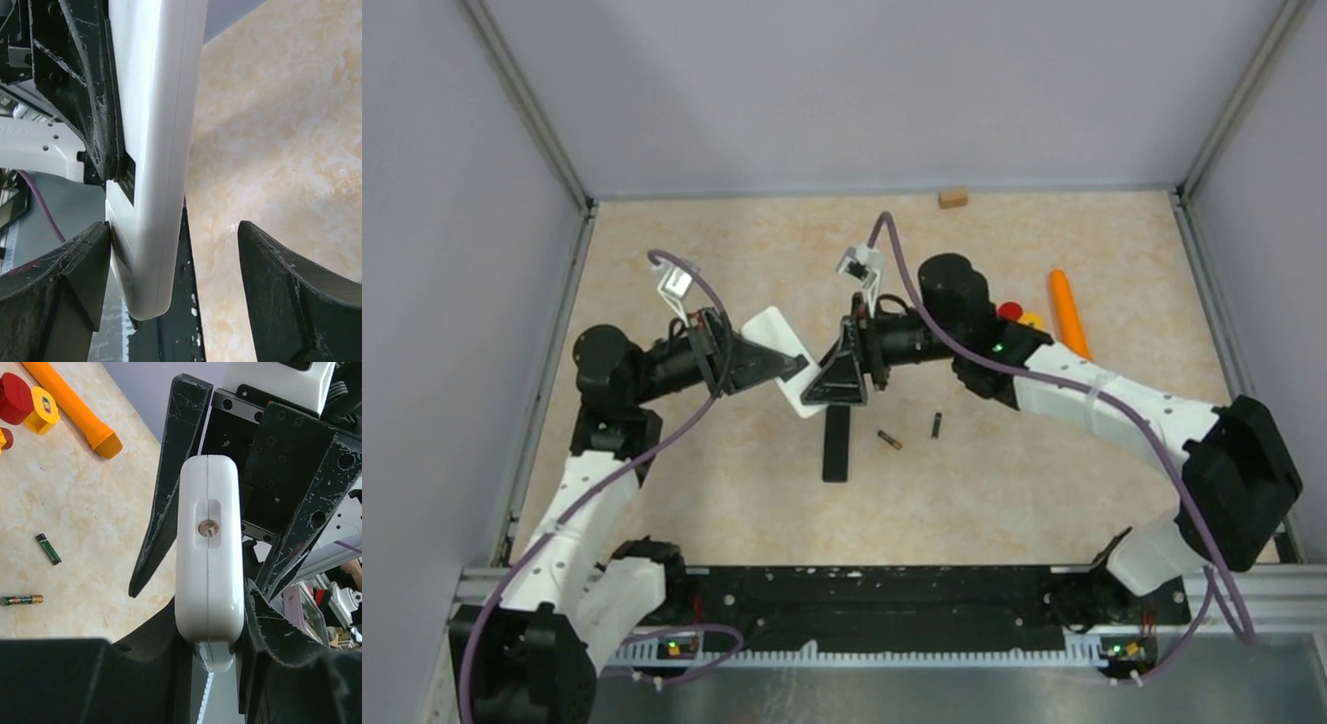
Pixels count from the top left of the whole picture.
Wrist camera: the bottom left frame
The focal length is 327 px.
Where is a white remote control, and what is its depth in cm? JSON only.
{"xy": [207, 550], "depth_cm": 8.5}
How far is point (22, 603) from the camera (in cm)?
35.4
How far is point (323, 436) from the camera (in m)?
0.179
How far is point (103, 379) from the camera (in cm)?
70.4
